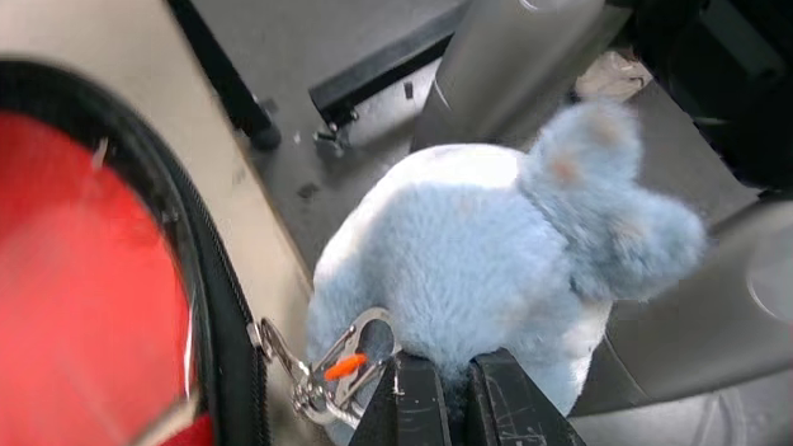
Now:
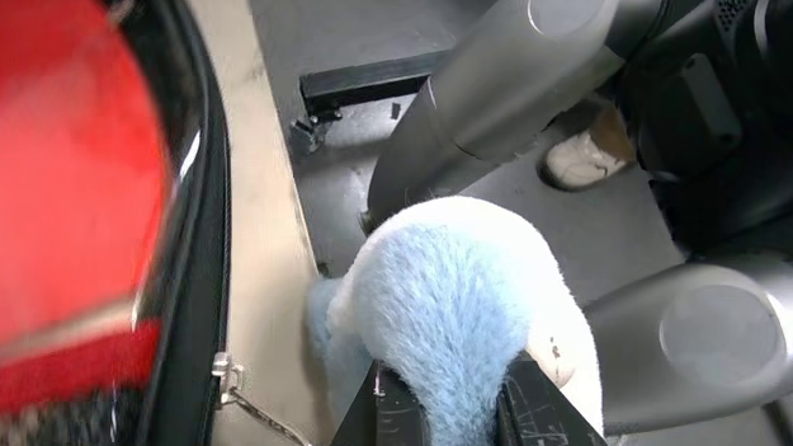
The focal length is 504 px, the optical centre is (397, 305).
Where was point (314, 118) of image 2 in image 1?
[333, 125]
